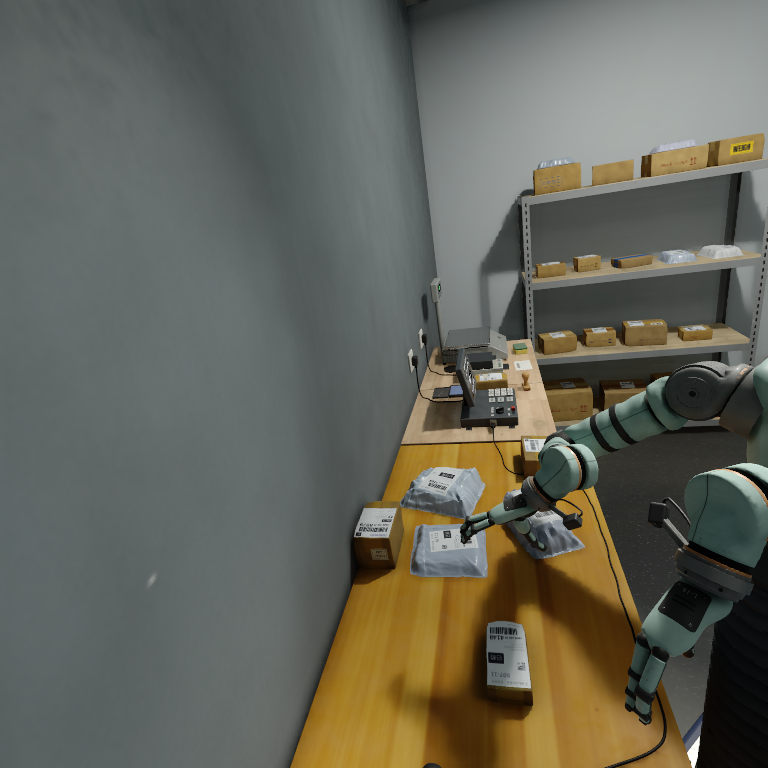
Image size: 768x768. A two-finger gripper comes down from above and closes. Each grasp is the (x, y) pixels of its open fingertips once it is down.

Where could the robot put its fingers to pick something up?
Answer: [[482, 662], [533, 666]]

